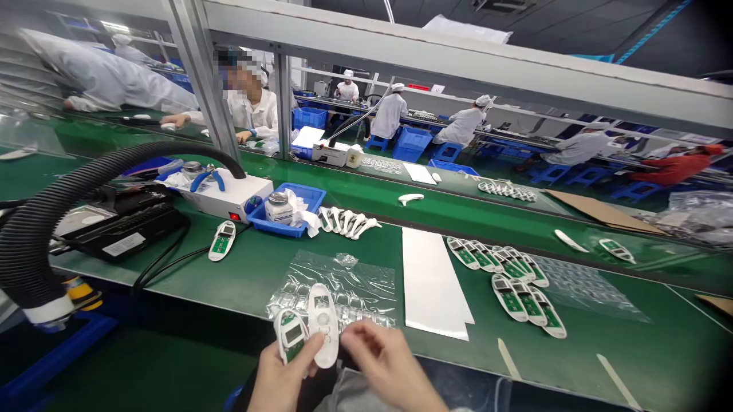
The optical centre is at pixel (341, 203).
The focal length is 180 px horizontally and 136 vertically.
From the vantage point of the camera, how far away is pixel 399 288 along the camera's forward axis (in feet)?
1.244

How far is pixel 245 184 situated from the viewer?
1.427 feet

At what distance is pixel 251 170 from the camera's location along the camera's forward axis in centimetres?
131.0

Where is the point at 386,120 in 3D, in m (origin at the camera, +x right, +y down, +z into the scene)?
(0.714, -1.763, 2.855)

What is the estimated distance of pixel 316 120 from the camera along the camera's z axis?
283.3 centimetres

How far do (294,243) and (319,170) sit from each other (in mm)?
567

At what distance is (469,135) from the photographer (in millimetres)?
2915

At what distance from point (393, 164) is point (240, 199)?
849mm

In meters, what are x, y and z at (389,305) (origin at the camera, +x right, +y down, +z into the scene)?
(0.093, 0.264, 0.347)

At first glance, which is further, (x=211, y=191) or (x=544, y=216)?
(x=544, y=216)

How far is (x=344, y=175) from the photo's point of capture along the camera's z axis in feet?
2.941

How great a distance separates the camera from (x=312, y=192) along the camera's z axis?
563mm

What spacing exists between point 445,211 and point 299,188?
53.9cm

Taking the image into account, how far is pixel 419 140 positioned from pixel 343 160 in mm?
2539

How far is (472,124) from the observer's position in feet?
9.507

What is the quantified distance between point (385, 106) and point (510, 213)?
289.5cm

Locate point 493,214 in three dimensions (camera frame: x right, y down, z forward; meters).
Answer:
(0.600, 0.057, 0.707)

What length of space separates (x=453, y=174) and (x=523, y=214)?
1.440ft

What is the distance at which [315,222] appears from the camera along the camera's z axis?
44.2 cm
